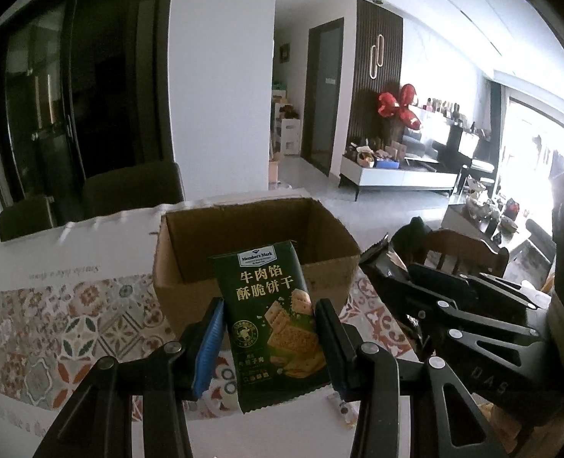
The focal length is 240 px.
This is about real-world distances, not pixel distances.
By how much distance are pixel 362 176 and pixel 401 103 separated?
3.677ft

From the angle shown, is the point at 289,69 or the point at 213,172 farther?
the point at 289,69

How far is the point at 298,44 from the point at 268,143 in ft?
9.32

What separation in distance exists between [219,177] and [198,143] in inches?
10.22

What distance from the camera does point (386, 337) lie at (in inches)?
12.78

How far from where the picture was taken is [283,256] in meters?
0.12

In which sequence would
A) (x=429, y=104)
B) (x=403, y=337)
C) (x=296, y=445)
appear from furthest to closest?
(x=429, y=104), (x=403, y=337), (x=296, y=445)

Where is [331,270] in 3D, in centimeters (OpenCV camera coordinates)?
(5.5, 4.5, 25.1)

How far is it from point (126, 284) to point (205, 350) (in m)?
0.41

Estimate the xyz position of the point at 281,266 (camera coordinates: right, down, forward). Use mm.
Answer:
(0, 20, 122)

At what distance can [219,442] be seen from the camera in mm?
182

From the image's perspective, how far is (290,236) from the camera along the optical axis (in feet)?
1.28

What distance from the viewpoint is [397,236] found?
1.748 feet

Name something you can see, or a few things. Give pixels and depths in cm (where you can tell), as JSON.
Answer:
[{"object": "open cardboard box", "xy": [181, 290], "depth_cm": 20.3}, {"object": "patterned cloth", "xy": [63, 321]}, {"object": "green biscuit packet", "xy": [273, 321], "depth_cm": 10.7}]

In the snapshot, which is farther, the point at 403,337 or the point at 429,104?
the point at 429,104

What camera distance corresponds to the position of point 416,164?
2.61m

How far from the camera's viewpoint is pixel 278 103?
11.457ft

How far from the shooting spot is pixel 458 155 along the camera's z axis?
2675 mm
